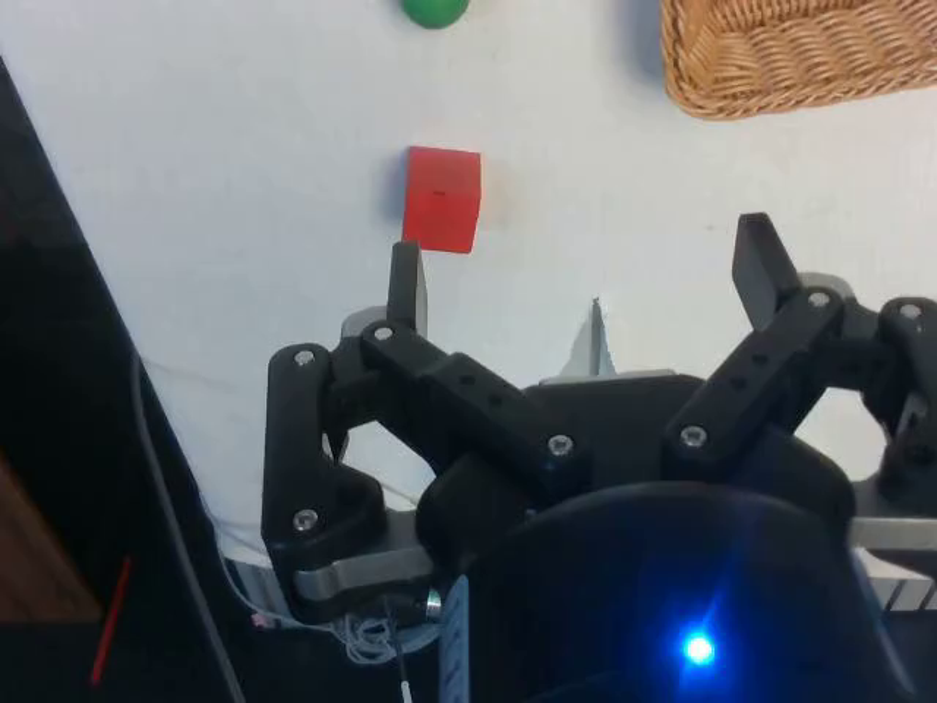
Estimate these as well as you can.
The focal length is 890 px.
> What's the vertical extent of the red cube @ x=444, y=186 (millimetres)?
It's 51mm tall.
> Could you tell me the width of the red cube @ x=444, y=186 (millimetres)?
That'd be about 47mm.
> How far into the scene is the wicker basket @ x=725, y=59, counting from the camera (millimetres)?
That's 524mm.
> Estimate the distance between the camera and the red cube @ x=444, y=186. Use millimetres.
575mm from the camera.
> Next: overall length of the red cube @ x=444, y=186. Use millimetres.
Approximately 68mm.
